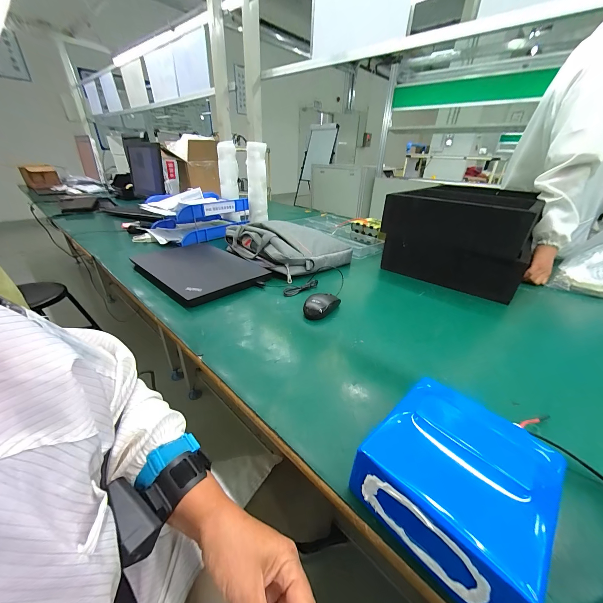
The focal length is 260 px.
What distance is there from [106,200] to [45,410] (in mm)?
2032

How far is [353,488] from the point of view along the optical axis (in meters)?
0.268

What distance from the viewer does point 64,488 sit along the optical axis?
175 millimetres

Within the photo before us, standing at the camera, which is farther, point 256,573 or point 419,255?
point 419,255

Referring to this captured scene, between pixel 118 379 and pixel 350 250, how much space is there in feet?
2.481

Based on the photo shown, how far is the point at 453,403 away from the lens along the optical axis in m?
0.294

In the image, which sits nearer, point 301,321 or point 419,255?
point 301,321

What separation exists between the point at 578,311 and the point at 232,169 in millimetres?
1333

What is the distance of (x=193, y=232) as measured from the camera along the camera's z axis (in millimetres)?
1000

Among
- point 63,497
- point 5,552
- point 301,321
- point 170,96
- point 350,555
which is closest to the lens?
point 5,552

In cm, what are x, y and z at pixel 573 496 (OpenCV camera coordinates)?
(30.6, 21.9, 29.2)

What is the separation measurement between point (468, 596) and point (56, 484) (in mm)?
308

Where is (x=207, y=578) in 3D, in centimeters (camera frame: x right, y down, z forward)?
(-14.5, 42.7, 40.1)

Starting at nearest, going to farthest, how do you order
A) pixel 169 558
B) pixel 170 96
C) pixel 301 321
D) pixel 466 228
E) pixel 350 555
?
1. pixel 169 558
2. pixel 301 321
3. pixel 466 228
4. pixel 350 555
5. pixel 170 96

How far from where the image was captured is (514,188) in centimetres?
98.4

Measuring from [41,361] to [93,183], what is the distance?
8.065ft

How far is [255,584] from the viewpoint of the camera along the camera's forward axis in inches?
8.40

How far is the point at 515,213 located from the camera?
0.590 metres

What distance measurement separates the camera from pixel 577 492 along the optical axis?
0.965ft

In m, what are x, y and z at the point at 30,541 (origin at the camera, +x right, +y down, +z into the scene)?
(-0.153, 0.135, 0.147)

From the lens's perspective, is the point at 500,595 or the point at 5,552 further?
the point at 500,595

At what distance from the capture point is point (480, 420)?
0.909 feet

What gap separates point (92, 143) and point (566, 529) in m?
3.087
